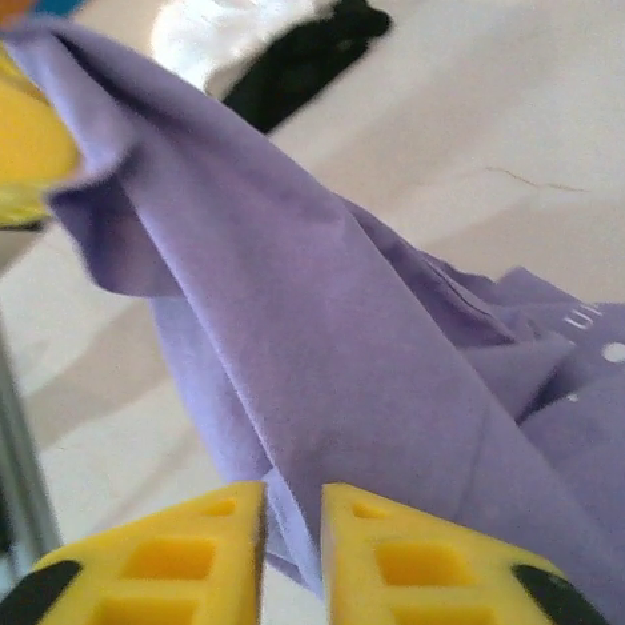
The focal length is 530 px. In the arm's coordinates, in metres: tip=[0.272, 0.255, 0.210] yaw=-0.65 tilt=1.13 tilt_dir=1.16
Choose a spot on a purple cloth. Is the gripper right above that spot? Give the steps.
Purple cloth: at (540, 419)
Where the gripper would land: (483, 612)
Offset right in the image ≈ 0.045 m
Offset up in the image ≈ 0.059 m
Image right, in the arm's axes = (cos(yaw), sin(yaw)) = (cos(-0.65), sin(-0.65)) = (0.796, -0.605)
Image up, in the arm's axes = (-sin(yaw), cos(yaw)) = (0.605, 0.796)
Move = offset right × image right + offset up × image up = 0.045 × (0.796, -0.605) + 0.059 × (0.605, 0.796) = (0.072, 0.020) m
Target = tip + move = (0.272, 0.255) + (0.072, 0.020) = (0.344, 0.275) m
Distance to move = √(0.072² + 0.020²) = 0.075 m
Lined up (within 0.02 m)? 0.075 ≥ 0.02, so no
